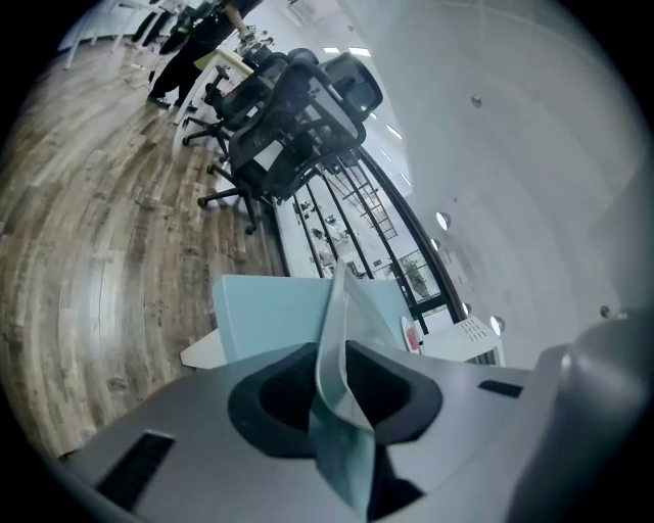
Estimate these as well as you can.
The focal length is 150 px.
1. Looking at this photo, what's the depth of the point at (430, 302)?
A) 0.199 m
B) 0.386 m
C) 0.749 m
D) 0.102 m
C)
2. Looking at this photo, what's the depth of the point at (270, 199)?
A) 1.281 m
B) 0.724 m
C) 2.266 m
A)
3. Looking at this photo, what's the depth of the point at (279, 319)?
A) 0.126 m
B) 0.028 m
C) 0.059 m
A)
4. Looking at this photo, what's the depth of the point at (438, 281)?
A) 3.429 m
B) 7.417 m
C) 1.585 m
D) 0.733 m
D)
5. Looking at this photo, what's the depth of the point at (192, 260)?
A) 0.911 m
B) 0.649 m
B)
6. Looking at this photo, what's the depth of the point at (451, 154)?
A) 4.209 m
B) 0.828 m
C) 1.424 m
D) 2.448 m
D)
